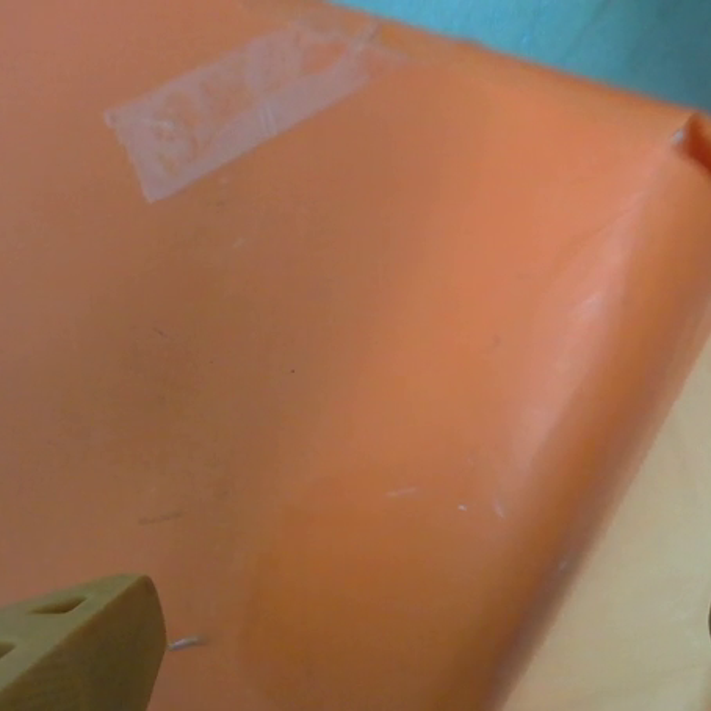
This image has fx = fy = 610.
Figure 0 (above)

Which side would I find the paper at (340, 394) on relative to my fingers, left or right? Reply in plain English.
In this image, the paper at (340, 394) sits on the gripper's left.
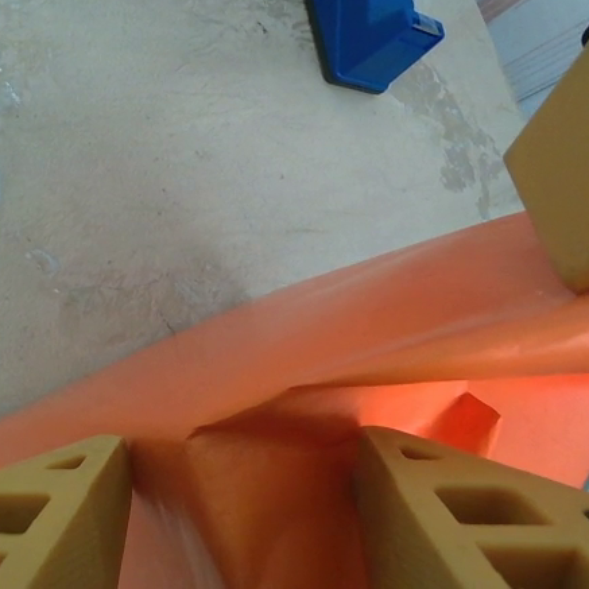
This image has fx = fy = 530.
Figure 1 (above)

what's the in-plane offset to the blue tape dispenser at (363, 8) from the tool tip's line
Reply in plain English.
The gripper is lined up with the blue tape dispenser at (363, 8) once it moves 0.083 m to the right and 0.071 m up.
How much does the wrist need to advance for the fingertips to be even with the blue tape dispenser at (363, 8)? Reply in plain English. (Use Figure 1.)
The forward offset of the blue tape dispenser at (363, 8) from the gripper's fingertips along the approach axis is 0.317 m.
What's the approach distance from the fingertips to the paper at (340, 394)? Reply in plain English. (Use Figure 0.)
Projected onto the approach axis, the distance from the fingertips to the paper at (340, 394) comes to 0.023 m.
